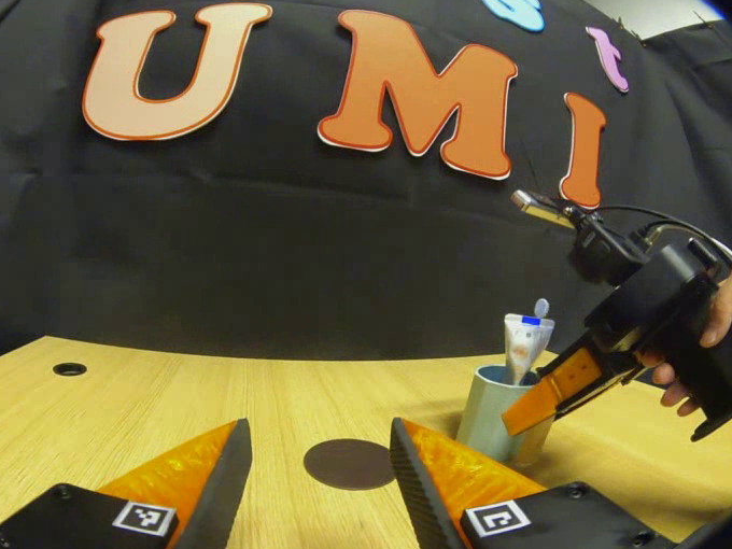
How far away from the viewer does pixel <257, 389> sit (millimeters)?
It's 461 millimeters away.

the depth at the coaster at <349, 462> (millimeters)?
Approximately 308 millimeters.

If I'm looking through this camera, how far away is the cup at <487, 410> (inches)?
Looks like 13.1 inches.

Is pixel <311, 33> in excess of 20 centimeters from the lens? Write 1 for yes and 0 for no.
1

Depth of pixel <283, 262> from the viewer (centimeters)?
About 55.1 centimeters.

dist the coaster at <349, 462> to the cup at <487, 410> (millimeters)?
Straight line: 159 millimeters.

